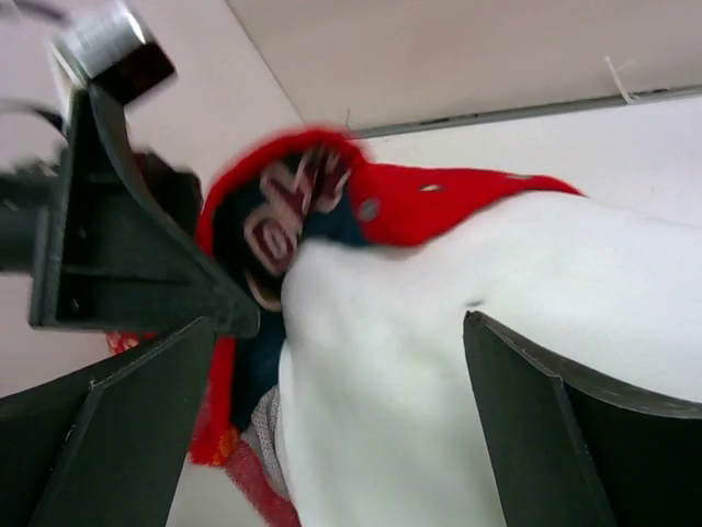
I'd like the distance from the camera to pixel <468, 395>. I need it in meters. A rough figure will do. 0.19 m.
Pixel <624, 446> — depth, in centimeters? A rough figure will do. 6 cm.
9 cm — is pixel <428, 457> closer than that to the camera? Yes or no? No.
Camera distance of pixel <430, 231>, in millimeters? 242 mm.
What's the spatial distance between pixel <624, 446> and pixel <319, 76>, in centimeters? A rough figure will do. 85 cm.
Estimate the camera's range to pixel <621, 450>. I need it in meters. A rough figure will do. 0.06 m.
